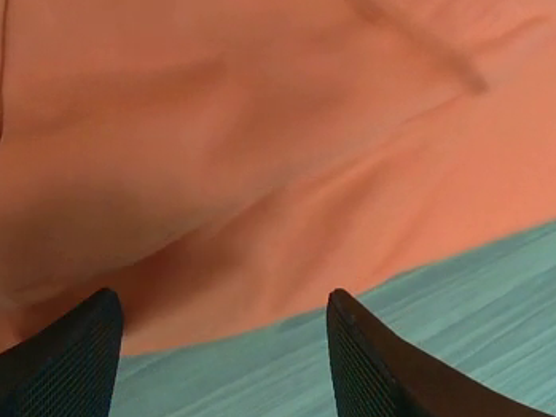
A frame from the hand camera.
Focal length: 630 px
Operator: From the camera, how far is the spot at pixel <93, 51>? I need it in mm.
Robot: 133 mm
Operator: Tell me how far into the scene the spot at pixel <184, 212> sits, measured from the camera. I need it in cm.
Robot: 15.2 cm
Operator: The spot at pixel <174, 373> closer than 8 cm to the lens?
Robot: no
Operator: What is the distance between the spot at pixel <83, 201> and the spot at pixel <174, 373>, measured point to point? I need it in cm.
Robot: 7.2 cm
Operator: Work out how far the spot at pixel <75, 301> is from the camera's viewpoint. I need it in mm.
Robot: 150 mm
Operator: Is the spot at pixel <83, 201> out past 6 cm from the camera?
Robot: yes
